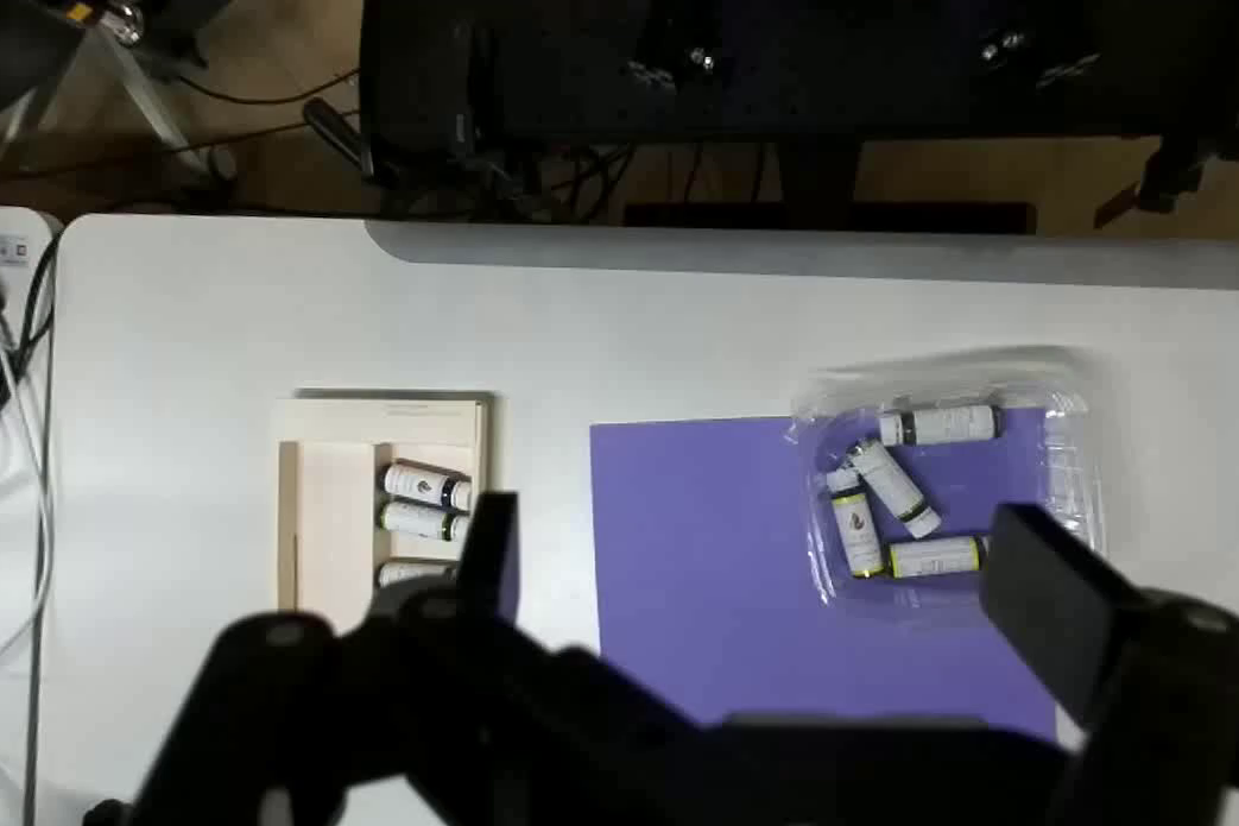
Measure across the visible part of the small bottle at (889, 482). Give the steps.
Real size: about 7.9 cm
Edges: (858, 443), (930, 533)
Size in pixels = sqrt((930 - 858)^2 + (533 - 443)^2) = 115 px
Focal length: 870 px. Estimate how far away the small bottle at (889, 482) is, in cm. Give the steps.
Distance from the camera = focal length * real size / size in pixels = 870 * 7.9 / 115 = 59.8 cm
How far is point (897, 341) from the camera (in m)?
0.630
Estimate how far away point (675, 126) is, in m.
0.654
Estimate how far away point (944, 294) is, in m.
0.621
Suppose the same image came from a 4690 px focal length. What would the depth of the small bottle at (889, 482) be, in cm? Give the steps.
Distance from the camera = focal length * real size / size in pixels = 4690 * 7.9 / 115 = 322.2 cm
